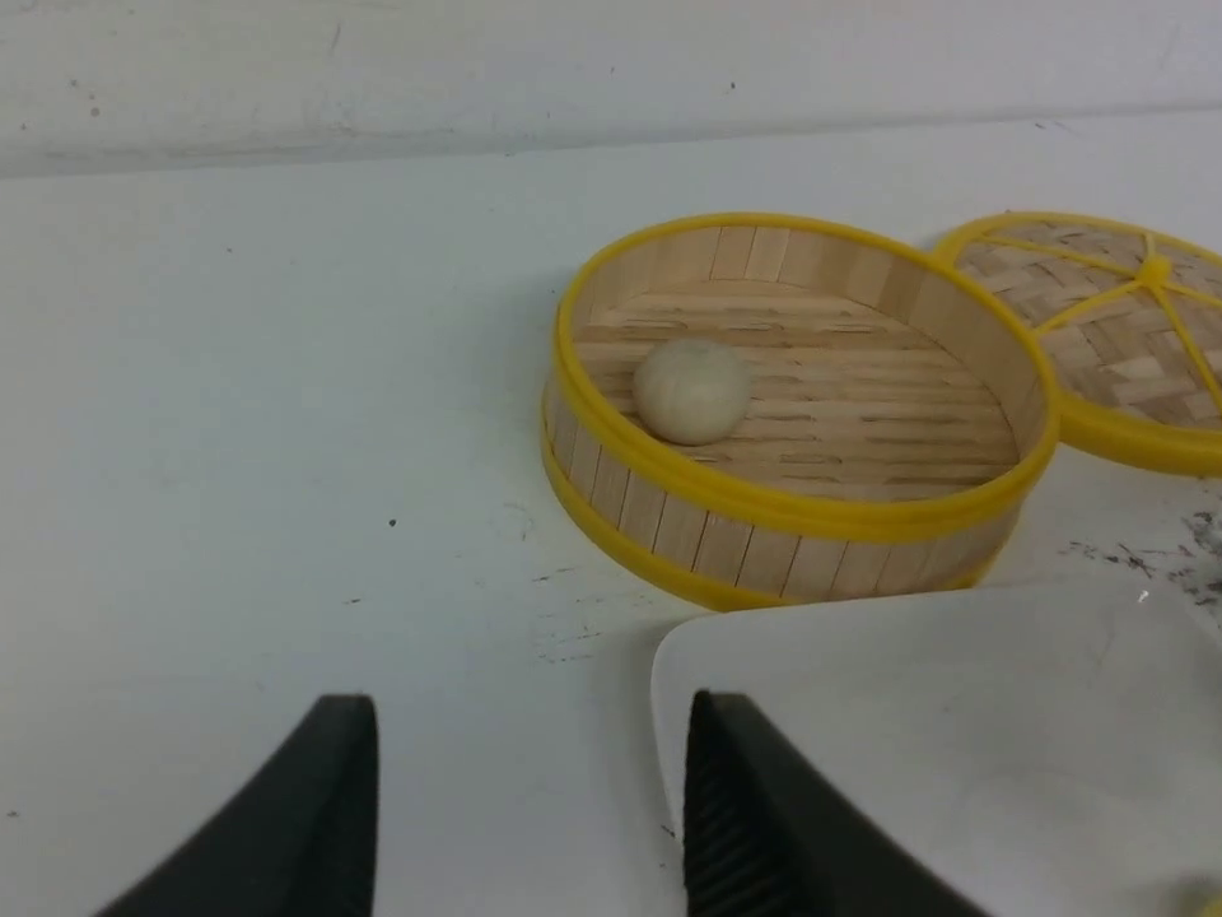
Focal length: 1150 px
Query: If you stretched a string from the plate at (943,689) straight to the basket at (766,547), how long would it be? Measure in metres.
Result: The segment joining the plate at (943,689) and the basket at (766,547) has a length of 0.089 metres.
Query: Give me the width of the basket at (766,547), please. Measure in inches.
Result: The basket at (766,547) has a width of 9.0 inches.
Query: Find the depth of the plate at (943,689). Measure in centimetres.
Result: Looking through the camera, the plate at (943,689) is about 45.6 centimetres away.
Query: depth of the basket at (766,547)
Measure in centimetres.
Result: The z-distance from the camera to the basket at (766,547) is 45.6 centimetres.
